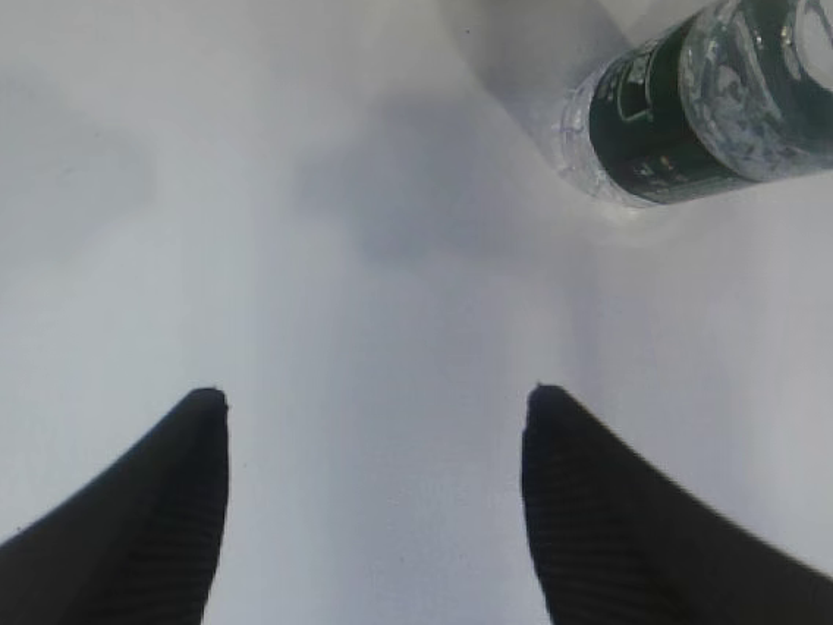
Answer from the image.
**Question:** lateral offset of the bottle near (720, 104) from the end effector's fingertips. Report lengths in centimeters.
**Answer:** Right 9.1 centimeters.

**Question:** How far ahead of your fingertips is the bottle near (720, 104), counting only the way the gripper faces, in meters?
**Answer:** Roughly 0.091 meters.

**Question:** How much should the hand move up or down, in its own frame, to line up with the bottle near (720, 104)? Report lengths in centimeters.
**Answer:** Up 4.0 centimeters.

